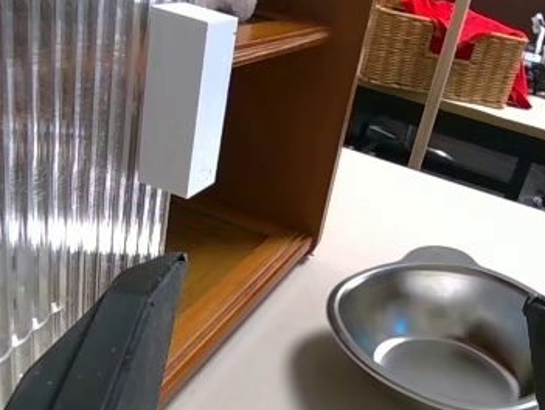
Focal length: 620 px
Is point (121,137) nearer to the camera than point (249,213), or the other way round? Point (121,137).
Of point (489,288) and point (300,225), which one is farther from the camera? Point (300,225).
Which would the camera see as farther away: point (542,283) or point (441,312)? Point (542,283).
how about point (270,244), is it farther than 1 metre from the camera
Return a boolean. False
Estimate how far point (300,225) lies from point (542,283) in the physical scene. 0.224 metres.
In the actual world, point (270,244) is how far from point (249,213)? 0.046 metres.
